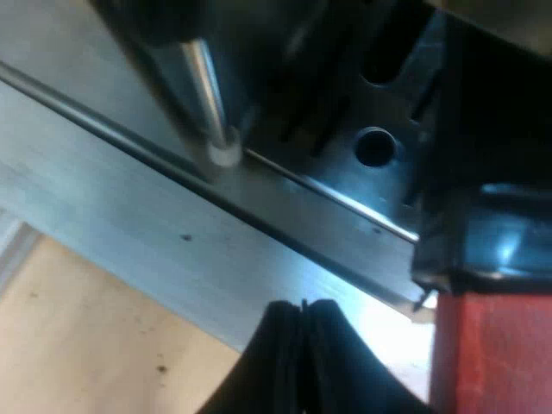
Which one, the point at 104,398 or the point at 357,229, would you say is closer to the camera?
the point at 357,229

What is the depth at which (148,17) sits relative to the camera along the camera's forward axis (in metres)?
0.117

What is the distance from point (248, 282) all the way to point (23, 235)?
0.415ft

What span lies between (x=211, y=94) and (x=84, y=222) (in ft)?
0.368

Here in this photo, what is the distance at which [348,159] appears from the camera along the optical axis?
0.236 m

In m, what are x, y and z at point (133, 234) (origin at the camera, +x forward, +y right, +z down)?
(0.238, -0.068, 0.006)

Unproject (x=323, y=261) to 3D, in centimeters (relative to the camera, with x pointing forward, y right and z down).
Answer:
(23.4, 1.8, 1.9)

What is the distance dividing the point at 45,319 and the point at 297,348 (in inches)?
8.91

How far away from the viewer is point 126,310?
284 mm

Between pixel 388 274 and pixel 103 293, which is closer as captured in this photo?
pixel 388 274

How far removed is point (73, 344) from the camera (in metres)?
0.281

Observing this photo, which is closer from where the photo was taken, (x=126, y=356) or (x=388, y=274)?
(x=388, y=274)

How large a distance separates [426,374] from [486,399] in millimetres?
149

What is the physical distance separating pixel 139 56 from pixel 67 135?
0.391 ft

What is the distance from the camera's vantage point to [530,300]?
0.282 ft

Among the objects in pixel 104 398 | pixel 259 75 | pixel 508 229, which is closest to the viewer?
pixel 508 229

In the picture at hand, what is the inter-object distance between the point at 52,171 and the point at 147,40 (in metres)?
0.144

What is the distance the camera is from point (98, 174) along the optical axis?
0.797ft

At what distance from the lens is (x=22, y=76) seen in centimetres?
25.0

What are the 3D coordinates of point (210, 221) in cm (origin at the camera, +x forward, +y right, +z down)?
(23.9, -3.3, 0.0)

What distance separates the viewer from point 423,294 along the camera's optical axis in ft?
0.752

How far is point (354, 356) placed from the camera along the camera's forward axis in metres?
0.089

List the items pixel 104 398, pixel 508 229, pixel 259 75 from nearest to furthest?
pixel 508 229
pixel 259 75
pixel 104 398
